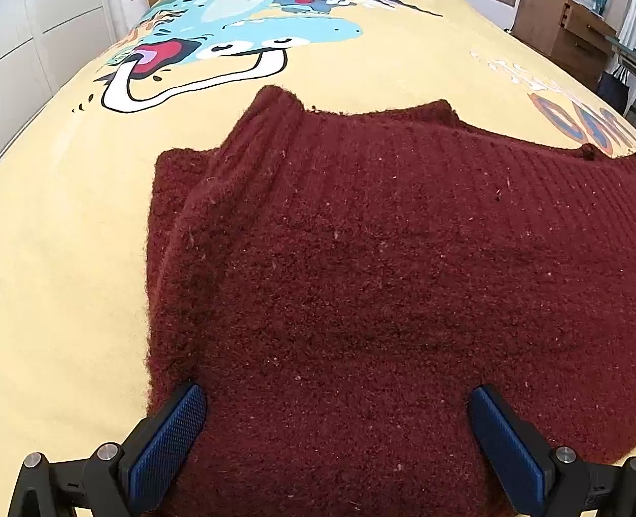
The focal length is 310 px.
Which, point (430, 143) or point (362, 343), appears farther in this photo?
point (430, 143)

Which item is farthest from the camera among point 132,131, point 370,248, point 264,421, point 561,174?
point 132,131

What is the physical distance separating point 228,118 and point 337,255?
178 mm

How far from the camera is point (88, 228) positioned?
0.170 m

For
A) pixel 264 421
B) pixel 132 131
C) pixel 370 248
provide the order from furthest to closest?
1. pixel 132 131
2. pixel 370 248
3. pixel 264 421

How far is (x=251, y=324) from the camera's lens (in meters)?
0.109

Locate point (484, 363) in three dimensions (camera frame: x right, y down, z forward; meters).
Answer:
(0.062, 0.038, 0.100)

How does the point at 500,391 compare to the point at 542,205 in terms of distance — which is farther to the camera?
the point at 542,205

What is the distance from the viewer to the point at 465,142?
169 millimetres

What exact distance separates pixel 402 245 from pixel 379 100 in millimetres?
181

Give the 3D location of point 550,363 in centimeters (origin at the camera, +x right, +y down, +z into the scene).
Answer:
(9.7, 4.1, 9.9)

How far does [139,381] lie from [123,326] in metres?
0.031

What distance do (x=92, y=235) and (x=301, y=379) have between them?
16.6cm

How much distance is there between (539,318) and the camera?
10.8 cm

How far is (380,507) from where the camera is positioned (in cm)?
7.3

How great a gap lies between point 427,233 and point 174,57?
48.2cm

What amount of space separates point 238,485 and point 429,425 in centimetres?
6.6

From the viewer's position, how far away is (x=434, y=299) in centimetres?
11.2

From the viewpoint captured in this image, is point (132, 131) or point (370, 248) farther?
point (132, 131)

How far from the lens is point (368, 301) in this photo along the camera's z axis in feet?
0.364

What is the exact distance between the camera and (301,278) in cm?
11.6

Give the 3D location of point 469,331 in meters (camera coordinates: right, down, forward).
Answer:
(0.057, 0.026, 0.106)

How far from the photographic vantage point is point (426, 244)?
0.407 ft
